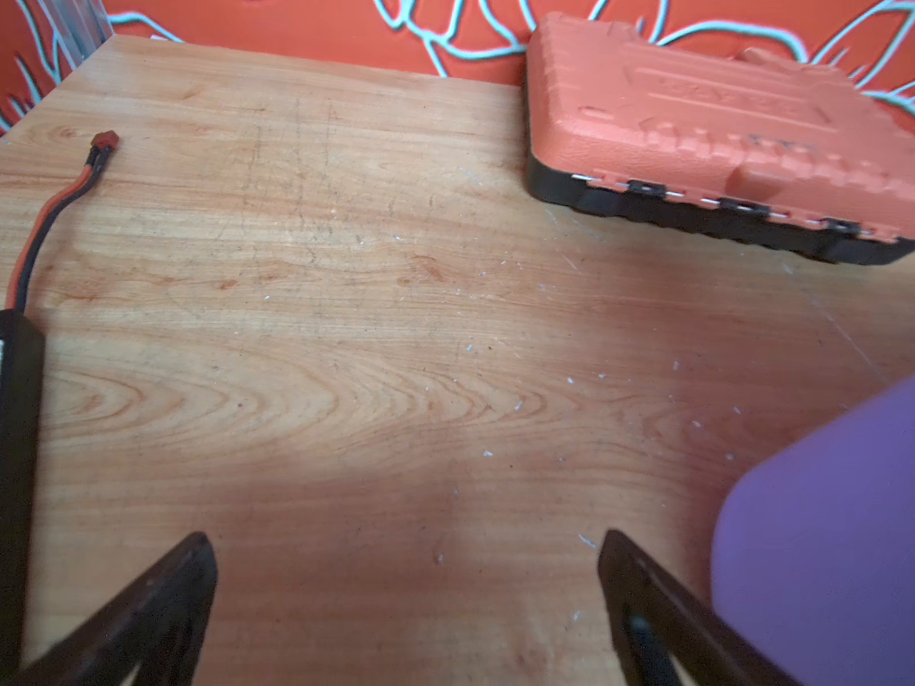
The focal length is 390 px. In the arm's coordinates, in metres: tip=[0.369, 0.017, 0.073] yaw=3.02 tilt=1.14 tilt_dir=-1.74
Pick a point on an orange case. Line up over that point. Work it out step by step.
Orange case: at (754, 136)
Spot straight below the gripper: (388, 585)
Gap right in the picture ≈ 0.226 m
Gap up in the picture ≈ 0.224 m
Picture right, in the arm's axes = (cos(yaw), sin(yaw)) = (cos(3.02), sin(3.02)) = (-0.993, 0.121)
Picture up, in the arm's axes = (-sin(yaw), cos(yaw)) = (-0.121, -0.993)
Move = gap right · picture right + gap up · picture up = 0.226 · (-0.993, 0.121) + 0.224 · (-0.121, -0.993) = (-0.252, -0.195) m
Target = tip + move = (0.369, 0.017) + (-0.252, -0.195) = (0.117, -0.178) m
Length of the move = √((-0.252)² + (-0.195)²) = 0.319 m
Lined up already (within 0.02 m)? 0.319 ≥ 0.02, so no
